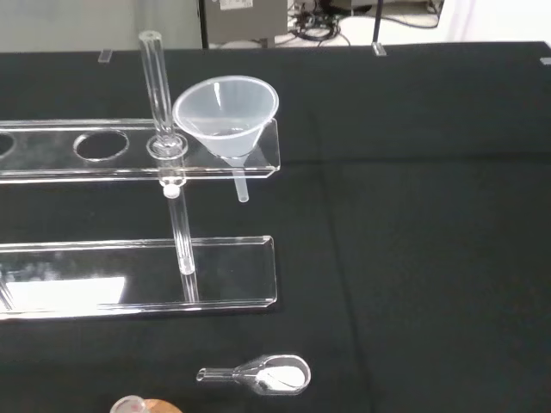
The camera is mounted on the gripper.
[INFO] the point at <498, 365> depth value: 52.7 centimeters.
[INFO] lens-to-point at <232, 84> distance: 47.5 centimeters.
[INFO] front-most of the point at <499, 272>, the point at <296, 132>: The point at <499, 272>.
